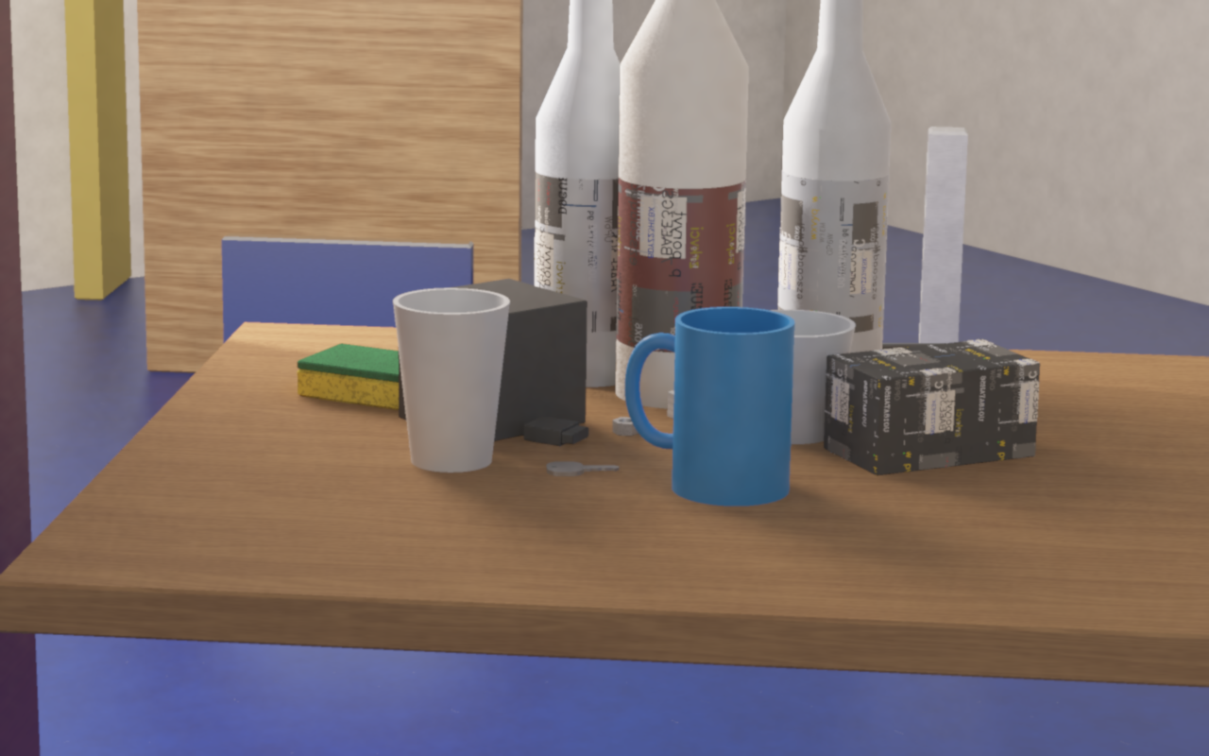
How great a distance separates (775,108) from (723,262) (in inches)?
165.34

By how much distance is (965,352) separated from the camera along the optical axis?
1.792 meters

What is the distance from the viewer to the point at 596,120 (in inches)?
74.74

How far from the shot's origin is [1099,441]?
5.979ft

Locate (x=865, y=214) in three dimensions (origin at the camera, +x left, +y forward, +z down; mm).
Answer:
(-185, 1926, -115)

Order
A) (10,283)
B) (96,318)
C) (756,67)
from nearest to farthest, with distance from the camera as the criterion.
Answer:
(10,283)
(96,318)
(756,67)

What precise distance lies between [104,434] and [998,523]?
2.674 m

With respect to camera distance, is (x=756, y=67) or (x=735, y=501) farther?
(x=756, y=67)

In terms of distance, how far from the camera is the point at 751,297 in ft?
16.750

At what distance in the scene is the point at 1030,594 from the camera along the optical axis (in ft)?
4.966

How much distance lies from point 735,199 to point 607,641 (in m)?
0.476

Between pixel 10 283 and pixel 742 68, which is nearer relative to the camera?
pixel 742 68

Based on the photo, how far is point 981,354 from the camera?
70.30 inches

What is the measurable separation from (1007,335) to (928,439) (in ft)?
10.268

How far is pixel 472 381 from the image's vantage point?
1713mm

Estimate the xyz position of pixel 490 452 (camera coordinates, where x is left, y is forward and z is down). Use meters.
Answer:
(0.073, 1.746, 0.048)

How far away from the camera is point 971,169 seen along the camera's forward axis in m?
5.571
